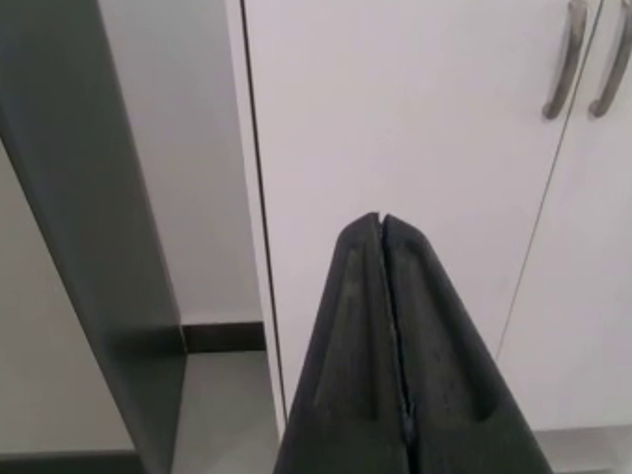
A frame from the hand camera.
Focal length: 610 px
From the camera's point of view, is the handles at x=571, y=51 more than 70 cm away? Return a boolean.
false
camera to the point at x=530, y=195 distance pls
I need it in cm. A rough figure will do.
52
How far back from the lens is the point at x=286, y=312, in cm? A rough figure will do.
60
